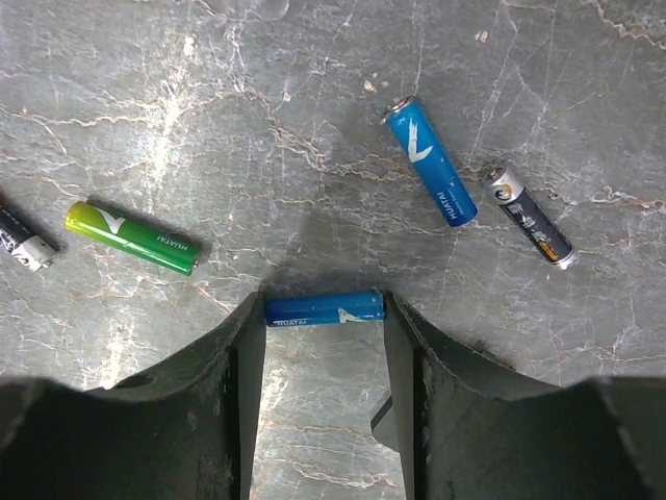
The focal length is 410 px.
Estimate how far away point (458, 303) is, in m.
0.152
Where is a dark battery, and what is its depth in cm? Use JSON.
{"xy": [507, 190], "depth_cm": 12.4}
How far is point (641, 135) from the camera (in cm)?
12.6
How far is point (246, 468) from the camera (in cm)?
10.4
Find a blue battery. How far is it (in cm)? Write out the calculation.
Location: (417, 138)
Edges: (395, 104), (468, 221)
Size in pixels = √((468 - 395)² + (221 - 104)²) = 138 px
True size ≈ 4.3 cm
Depth = focal length × true size / size in pixels = 410 × 4.3 / 138 = 12.8 cm
